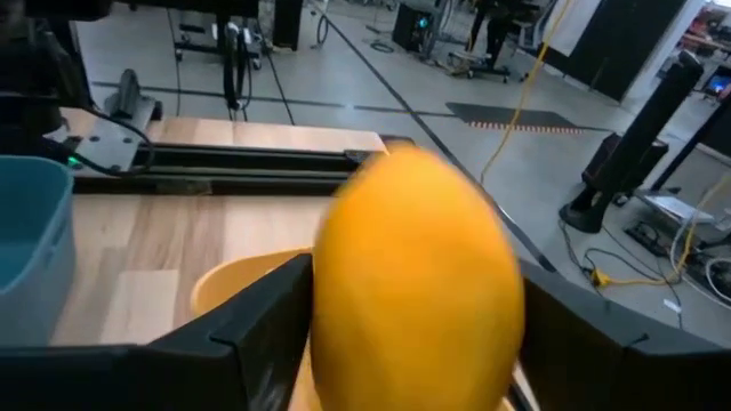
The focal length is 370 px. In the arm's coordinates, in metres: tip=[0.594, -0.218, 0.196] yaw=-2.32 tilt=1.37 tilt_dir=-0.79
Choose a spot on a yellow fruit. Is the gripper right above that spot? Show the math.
Yellow fruit: pixel (417, 280)
Spot straight below the gripper: (406, 273)
Offset right in the image ≈ -0.005 m, after correcting for the viewing angle (in raw pixels, the point is right of the landing spot)
Offset up in the image ≈ -0.024 m
Image right, in the arm's axes = (cos(yaw), sin(yaw)) = (cos(-2.32), sin(-2.32)) = (-0.681, -0.732)
Image up, in the arm's axes = (-sin(yaw), cos(yaw)) = (0.732, -0.681)
Move = offset right × image right + offset up × image up = -0.005 × (-0.681, -0.732) + (-0.024) × (0.732, -0.681) = (-0.014, 0.020) m
Goal = tip + move = (0.594, -0.218) + (-0.014, 0.020) = (0.580, -0.198) m
Length of the move = √((-0.014)² + 0.020²) = 0.024 m
Lined up (within 0.02 m)? 0.024 ≥ 0.02, so no
